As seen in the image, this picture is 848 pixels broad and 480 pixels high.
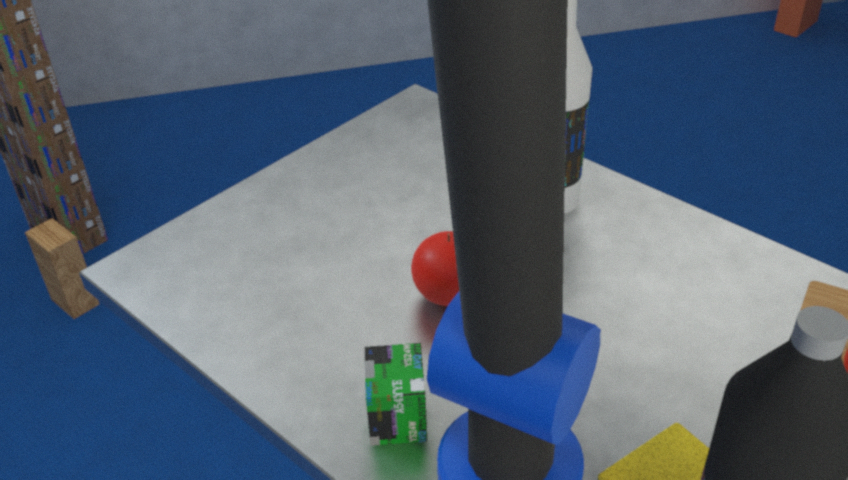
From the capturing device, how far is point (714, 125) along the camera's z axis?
2.941m

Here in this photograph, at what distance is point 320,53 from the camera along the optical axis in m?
3.252

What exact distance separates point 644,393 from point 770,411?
0.349 m

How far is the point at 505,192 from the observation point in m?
0.549

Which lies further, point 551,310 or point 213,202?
point 213,202

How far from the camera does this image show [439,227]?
1124mm

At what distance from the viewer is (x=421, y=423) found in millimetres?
852

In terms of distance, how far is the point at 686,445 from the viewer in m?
0.822

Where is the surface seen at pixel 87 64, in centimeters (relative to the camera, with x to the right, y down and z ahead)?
(-114.0, -59.5, 308.3)

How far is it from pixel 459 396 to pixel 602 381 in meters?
0.255

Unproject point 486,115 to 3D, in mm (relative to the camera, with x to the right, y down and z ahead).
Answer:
(35, -70, 509)

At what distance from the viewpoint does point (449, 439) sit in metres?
0.827

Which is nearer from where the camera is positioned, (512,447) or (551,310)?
(551,310)

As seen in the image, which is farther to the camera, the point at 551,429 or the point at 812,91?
the point at 812,91

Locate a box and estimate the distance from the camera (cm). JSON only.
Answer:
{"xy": [395, 394], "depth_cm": 82.6}

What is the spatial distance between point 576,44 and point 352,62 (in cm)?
236.8

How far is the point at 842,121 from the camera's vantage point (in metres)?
2.936

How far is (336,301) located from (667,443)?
0.395 meters
